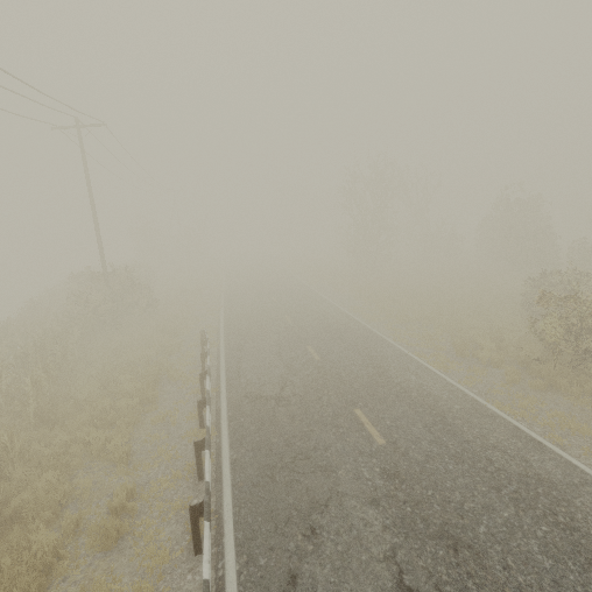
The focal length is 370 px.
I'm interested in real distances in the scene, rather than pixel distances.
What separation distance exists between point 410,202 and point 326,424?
33.7 m

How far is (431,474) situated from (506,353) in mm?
8199

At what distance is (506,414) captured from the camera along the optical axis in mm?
10055

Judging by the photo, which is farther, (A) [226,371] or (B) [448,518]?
(A) [226,371]

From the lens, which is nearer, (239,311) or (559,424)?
(559,424)

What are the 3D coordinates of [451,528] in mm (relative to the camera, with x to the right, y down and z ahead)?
(2668, 3948, 6493)

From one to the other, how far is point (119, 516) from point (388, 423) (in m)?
6.30

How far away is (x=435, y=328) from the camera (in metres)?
18.1

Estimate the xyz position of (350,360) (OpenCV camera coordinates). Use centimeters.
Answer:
(210, 244, 1430)

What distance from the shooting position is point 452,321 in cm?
1867

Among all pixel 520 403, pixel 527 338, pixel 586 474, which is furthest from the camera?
pixel 527 338

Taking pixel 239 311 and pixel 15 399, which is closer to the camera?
pixel 15 399

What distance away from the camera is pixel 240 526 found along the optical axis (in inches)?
282

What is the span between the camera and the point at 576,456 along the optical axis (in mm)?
8321

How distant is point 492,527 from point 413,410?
400 cm

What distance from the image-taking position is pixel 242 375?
45.7ft

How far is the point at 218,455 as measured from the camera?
9.50 m

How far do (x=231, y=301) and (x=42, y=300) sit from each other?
46.8 ft

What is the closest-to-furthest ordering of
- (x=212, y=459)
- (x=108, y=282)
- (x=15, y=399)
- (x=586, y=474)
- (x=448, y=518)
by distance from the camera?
(x=448, y=518), (x=586, y=474), (x=212, y=459), (x=15, y=399), (x=108, y=282)

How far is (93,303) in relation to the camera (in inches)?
833

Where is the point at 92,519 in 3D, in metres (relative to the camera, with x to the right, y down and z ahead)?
(-4.06, 4.46, 7.97)
